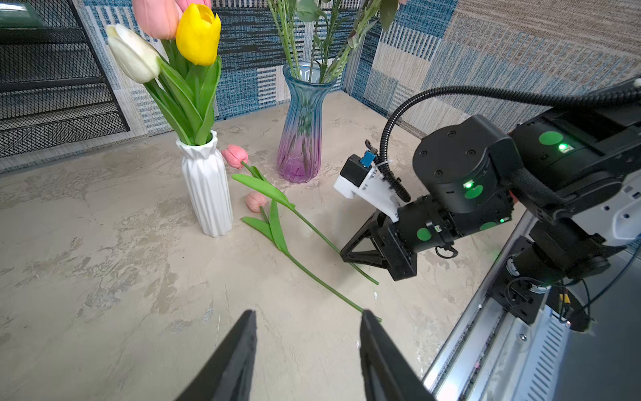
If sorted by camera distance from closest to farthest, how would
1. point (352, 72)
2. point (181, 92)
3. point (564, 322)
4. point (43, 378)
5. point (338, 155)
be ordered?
point (181, 92)
point (43, 378)
point (564, 322)
point (338, 155)
point (352, 72)

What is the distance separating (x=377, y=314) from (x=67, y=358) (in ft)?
1.356

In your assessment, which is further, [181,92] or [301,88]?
[301,88]

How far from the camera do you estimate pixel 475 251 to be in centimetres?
46.9

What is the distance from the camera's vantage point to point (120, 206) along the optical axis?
1.406ft

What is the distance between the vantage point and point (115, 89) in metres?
0.492

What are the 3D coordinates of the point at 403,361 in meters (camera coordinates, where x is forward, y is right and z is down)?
(0.071, 0.030, 0.050)

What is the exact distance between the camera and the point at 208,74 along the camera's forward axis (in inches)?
9.23

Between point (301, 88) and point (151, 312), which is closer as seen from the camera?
point (151, 312)

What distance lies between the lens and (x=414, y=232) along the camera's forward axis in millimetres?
265

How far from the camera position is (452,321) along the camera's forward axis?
367mm

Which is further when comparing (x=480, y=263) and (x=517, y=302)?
(x=480, y=263)

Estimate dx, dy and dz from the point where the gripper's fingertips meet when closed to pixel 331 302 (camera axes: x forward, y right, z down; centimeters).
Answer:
(26.4, 3.3, 11.2)

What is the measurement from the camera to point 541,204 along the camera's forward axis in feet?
0.645

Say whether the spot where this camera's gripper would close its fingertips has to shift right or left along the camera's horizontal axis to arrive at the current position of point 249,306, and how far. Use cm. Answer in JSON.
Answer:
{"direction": "left", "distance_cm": 9.2}

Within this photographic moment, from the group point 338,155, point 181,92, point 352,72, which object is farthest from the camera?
point 352,72

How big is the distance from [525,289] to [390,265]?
1.106 feet

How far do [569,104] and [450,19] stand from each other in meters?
0.605

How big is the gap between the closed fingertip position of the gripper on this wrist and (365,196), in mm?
209

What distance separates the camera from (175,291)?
341mm

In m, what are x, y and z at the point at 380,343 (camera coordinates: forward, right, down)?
(0.078, 0.025, 0.049)

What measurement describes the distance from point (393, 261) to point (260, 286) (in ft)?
0.697

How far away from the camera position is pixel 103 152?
20.53 inches

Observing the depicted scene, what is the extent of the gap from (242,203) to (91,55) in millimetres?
391

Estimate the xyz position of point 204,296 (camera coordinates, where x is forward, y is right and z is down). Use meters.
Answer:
(0.341, -0.161, 0.146)

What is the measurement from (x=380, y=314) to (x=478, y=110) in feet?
2.096

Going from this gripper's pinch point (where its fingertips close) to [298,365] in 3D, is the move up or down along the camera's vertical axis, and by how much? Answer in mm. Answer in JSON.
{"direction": "down", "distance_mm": 164}
